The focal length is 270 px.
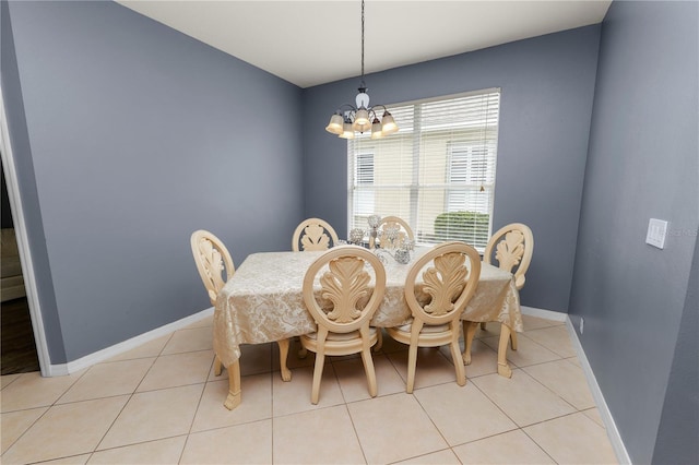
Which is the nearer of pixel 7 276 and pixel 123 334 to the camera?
pixel 123 334

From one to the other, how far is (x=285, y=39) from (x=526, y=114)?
7.79ft

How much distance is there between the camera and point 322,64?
120 inches

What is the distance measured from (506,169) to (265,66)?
9.30 ft

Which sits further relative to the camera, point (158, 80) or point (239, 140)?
point (239, 140)

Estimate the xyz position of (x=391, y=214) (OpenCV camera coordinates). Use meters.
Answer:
(0.53, -0.23, 3.46)

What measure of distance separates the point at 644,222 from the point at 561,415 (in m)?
1.13

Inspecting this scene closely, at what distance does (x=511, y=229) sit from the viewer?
227cm

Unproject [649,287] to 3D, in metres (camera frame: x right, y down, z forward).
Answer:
(1.29, 0.24, 1.17)

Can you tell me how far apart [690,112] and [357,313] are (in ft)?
5.24

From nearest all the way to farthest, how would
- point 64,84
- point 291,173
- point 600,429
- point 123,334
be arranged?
1. point 600,429
2. point 64,84
3. point 123,334
4. point 291,173

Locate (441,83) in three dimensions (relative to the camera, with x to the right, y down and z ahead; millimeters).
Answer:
(987, -1595, 2924)

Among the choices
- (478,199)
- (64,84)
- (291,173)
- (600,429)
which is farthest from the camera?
(291,173)

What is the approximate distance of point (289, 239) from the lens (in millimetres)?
3787

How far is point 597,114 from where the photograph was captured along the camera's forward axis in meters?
2.19

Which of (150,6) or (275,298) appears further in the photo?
(150,6)

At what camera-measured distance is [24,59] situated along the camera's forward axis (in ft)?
5.35

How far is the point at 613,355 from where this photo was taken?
1.47 m

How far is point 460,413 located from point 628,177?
1.61 meters

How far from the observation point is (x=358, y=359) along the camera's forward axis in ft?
6.87

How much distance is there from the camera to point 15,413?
156cm

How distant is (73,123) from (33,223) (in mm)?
702

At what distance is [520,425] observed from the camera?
1.48 meters
